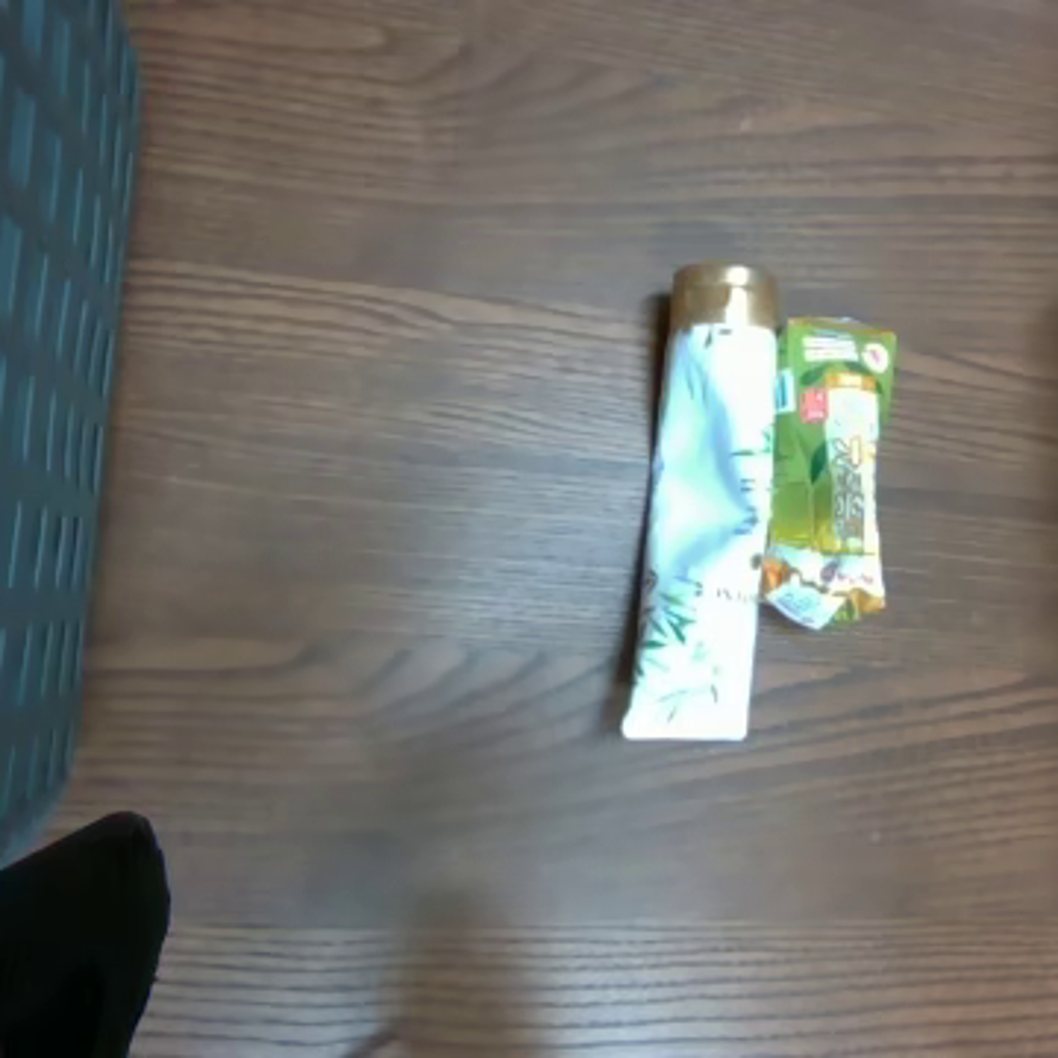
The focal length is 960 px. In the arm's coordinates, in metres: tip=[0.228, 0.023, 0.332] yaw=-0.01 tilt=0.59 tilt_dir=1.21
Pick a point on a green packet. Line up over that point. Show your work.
Green packet: at (833, 354)
Spot straight below the gripper: (474, 671)
Offset right in the image ≈ 0.154 m
Offset up in the image ≈ 0.146 m
Image right, in the arm's axes = (cos(yaw), sin(yaw)) = (cos(-0.01), sin(-0.01)) = (1.000, -0.010)
Image up, in the arm's axes = (-sin(yaw), cos(yaw)) = (0.010, 1.000)
Move = offset right × image right + offset up × image up = 0.154 × (1.000, -0.010) + 0.146 × (0.010, 1.000) = (0.155, 0.144) m
New position = tip + move = (0.228, 0.023) + (0.155, 0.144) = (0.383, 0.167) m
Length of the move = √(0.155² + 0.144²) = 0.212 m
Lined up already (within 0.02 m)? 0.212 ≥ 0.02, so no
